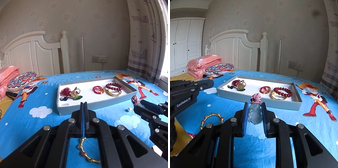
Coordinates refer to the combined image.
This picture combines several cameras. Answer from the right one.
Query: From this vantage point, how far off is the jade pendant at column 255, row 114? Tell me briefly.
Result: Looking through the camera, the jade pendant at column 255, row 114 is about 10.5 centimeters away.
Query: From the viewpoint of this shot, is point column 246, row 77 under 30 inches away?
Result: yes
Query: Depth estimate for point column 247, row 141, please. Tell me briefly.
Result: Point column 247, row 141 is at a depth of 12.9 centimeters.
